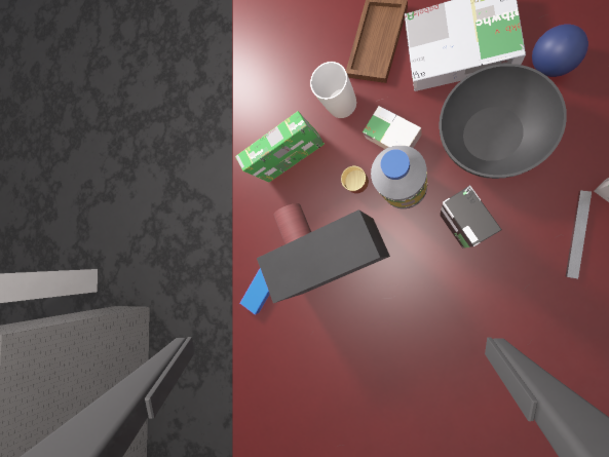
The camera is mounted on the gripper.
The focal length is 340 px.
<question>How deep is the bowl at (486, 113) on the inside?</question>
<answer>approx. 4.9 centimeters</answer>
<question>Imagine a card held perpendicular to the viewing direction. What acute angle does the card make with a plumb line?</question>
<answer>approx. 69°</answer>
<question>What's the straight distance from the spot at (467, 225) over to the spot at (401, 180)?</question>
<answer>approx. 8.5 centimeters</answer>
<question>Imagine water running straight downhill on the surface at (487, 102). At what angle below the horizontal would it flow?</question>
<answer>approx. 38°</answer>
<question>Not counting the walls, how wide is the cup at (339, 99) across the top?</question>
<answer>approx. 4.8 centimeters</answer>
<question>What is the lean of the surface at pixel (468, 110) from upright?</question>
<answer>approx. 51°</answer>
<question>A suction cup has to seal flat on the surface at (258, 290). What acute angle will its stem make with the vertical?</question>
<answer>approx. 0°</answer>
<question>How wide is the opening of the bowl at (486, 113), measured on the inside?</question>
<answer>approx. 13.3 centimeters</answer>
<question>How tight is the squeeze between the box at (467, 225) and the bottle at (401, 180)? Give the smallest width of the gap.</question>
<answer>approx. 3.1 centimeters</answer>
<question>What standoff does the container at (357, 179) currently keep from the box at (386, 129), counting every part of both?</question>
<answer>approx. 4.4 centimeters</answer>
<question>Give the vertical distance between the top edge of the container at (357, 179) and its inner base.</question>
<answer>approx. 2.0 centimeters</answer>
